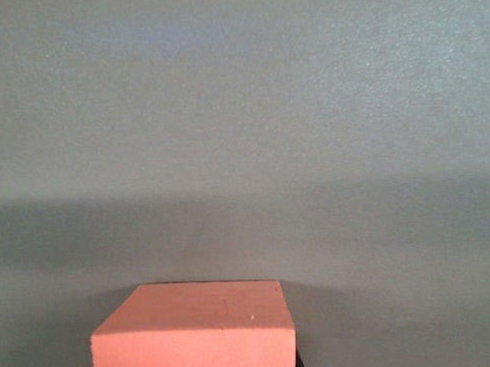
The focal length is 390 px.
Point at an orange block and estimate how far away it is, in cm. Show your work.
Pixel: (193, 359)
Endpoints: (94, 365), (294, 365)
Apparent size = 294 - 94 = 200 px
Actual size ≈ 5.7 cm
Depth = focal length * actual size / apparent size = 390 * 5.7 / 200 = 11.1 cm
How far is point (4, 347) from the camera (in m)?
0.186
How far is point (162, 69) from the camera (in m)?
0.160
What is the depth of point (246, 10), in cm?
15.4
